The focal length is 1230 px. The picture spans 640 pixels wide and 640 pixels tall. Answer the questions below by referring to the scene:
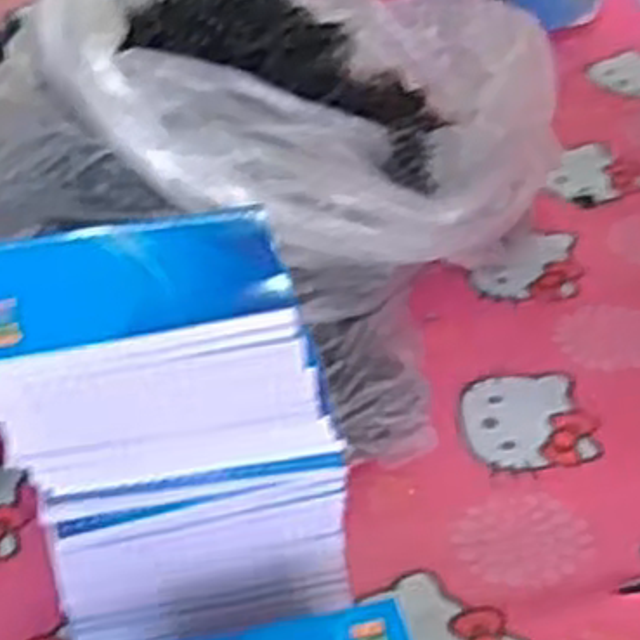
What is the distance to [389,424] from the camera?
68.6cm

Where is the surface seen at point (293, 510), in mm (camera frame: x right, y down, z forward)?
(-12, 87, 563)

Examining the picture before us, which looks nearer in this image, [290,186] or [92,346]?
[92,346]

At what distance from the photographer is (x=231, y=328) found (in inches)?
19.30

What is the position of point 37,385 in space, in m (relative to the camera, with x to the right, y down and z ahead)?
(-0.113, 0.026, 0.486)

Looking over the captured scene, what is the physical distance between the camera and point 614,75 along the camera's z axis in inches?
40.98

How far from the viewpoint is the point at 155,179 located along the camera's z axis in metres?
0.605

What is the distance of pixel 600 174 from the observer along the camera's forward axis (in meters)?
0.918

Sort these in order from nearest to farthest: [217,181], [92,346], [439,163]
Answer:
[92,346]
[217,181]
[439,163]

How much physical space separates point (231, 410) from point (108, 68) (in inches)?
7.47

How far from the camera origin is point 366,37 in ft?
2.841

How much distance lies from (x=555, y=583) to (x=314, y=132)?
266mm

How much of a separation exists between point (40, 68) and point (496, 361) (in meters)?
0.321

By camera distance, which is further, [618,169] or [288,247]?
[618,169]

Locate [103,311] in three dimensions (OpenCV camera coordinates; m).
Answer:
(-0.089, -0.004, 0.497)

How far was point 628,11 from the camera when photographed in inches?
45.95

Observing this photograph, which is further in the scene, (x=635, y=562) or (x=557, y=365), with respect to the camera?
(x=557, y=365)

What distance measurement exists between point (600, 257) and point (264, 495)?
0.370 meters

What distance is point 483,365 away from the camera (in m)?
0.751

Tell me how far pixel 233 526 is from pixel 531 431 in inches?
8.56

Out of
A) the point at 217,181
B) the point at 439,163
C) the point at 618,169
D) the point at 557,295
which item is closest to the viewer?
the point at 217,181

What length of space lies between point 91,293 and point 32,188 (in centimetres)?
14.5

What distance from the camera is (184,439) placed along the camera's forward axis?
0.528 metres
